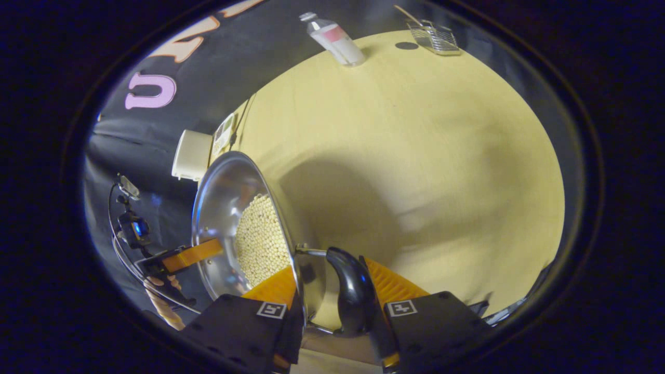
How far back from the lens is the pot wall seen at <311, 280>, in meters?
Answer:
About 0.103 m.
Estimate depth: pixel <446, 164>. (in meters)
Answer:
The depth is 0.139 m.
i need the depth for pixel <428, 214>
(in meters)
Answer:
I'd say 0.144 m.
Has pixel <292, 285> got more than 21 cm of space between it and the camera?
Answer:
No
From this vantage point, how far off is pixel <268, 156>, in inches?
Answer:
Approximately 10.6 in.
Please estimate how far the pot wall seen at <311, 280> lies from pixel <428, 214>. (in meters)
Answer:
About 0.126 m, straight-line.
